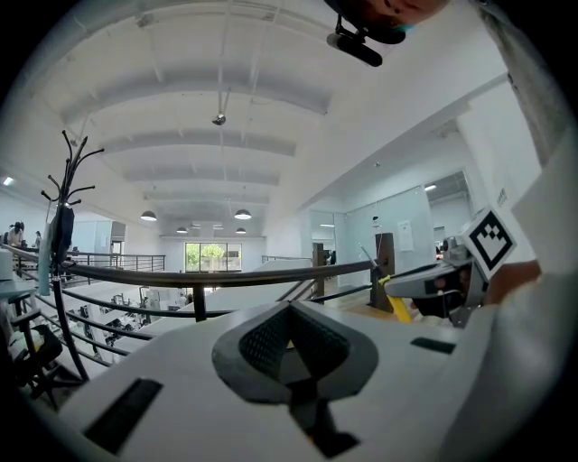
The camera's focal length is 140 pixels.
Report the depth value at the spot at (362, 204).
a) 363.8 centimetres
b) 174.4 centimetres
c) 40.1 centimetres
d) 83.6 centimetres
a)
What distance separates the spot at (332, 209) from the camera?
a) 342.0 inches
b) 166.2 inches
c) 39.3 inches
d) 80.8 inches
b)
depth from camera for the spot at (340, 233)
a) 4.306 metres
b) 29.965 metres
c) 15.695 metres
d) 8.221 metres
a)
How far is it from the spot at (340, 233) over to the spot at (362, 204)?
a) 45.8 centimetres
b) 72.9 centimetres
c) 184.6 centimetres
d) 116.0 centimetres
d)
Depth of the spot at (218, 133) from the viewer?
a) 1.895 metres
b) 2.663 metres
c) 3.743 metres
b)
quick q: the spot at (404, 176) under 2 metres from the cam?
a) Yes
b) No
b)
